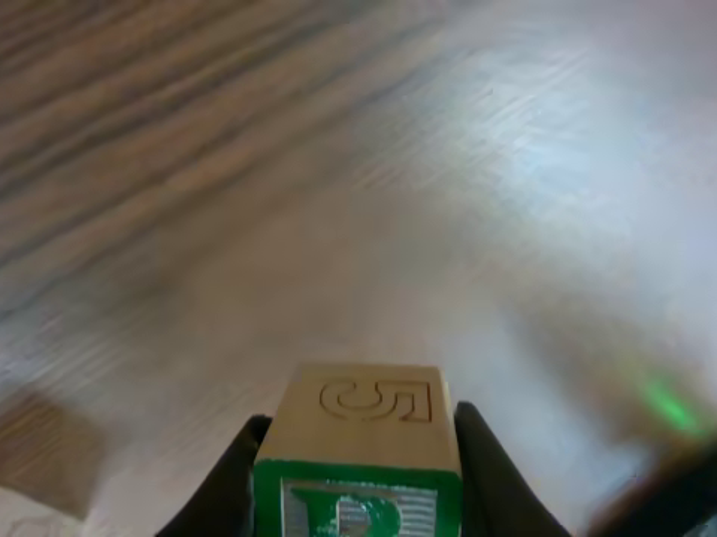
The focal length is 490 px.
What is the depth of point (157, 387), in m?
0.126
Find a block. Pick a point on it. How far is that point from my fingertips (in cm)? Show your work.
Where the fingertips would meet: at (345, 440), depth ≈ 9.5 cm
Block: at (357, 472), depth ≈ 7.1 cm
Forward = object depth - fingertip depth = 7.1 - 9.5 = -2.4 cm
Right of the fingertips ≈ 0.2 cm
Down from the fingertips ≈ -0.4 cm
Total distance = √(forward² + right² + down²) = √((-2.4)² + 0.2² + (-0.4)²) = 2.4 cm
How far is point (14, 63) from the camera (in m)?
0.084
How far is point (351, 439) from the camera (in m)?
0.077
